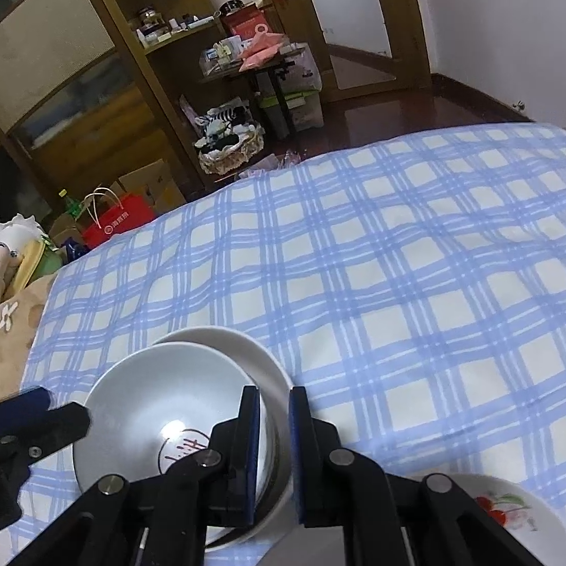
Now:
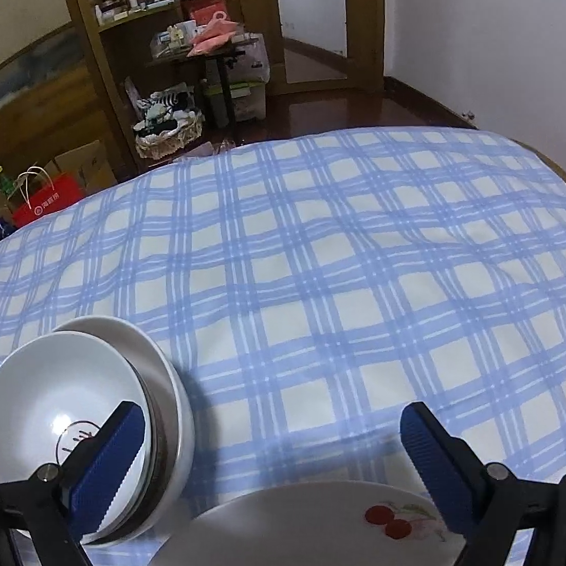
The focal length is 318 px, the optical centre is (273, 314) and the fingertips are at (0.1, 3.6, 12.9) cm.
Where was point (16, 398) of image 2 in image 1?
[119, 409]
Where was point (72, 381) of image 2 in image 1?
[179, 391]
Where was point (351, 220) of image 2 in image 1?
[435, 224]
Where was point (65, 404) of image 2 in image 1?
[170, 414]
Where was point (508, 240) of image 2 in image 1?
out of view
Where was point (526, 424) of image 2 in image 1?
out of view
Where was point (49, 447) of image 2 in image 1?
[152, 456]
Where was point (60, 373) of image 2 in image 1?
[167, 383]
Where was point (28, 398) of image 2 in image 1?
[131, 409]
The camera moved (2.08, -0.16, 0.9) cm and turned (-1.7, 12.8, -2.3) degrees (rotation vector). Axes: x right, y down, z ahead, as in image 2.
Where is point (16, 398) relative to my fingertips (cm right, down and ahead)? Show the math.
In image 1: (119, 409)
Lens distortion: too large to triangulate
Estimated depth ≈ 14.3 cm
Right of the camera ≈ -15.8 cm
Down from the camera ≈ 5.2 cm
Offset = (right, down, depth) − fingertips = (-15.8, 5.2, 14.3) − (0.1, 3.6, 12.9) = (-15.9, 1.6, 1.4) cm
Would closing now pinch that exact spot? no
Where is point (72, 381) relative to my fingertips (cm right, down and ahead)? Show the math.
In image 1: (179, 391)
Lens distortion: too large to triangulate
Estimated depth ≈ 16.4 cm
Right of the camera ≈ -12.3 cm
Down from the camera ≈ 4.1 cm
Offset = (right, down, depth) − fingertips = (-12.3, 4.1, 16.4) − (0.1, 3.6, 12.9) = (-12.4, 0.5, 3.5) cm
Would closing now pinch that exact spot? no
